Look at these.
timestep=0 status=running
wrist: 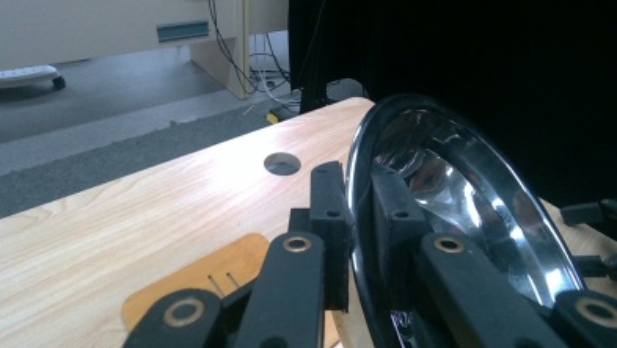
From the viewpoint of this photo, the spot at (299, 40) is 1.42m away.
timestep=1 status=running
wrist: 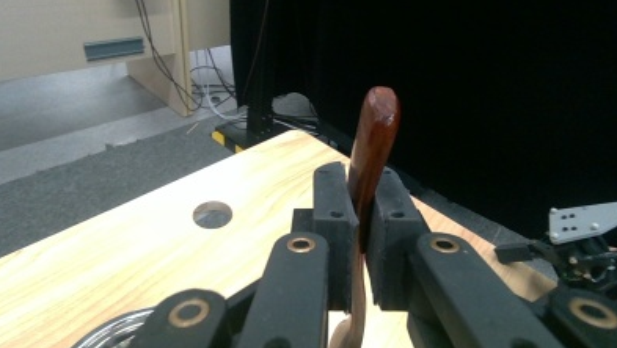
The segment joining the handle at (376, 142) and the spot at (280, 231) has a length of 0.37m.
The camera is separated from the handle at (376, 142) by 0.08m.
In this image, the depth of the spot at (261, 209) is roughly 0.46m.
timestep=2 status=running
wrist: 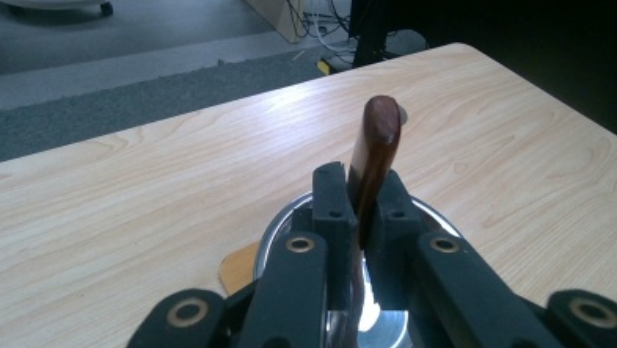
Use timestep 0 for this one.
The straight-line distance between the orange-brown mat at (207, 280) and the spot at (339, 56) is 1.40m.
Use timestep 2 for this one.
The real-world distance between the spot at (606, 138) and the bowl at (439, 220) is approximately 0.34m.
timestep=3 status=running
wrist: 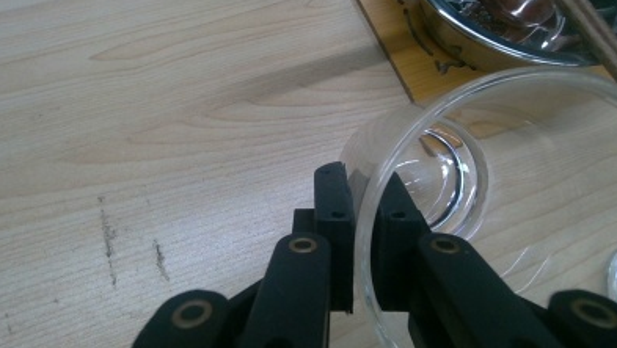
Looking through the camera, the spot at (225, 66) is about 0.19m away.
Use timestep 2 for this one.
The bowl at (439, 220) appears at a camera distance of 0.22m.
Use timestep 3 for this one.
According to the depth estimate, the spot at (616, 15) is 0.16m from the camera.
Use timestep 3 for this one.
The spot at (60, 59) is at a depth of 0.19m.
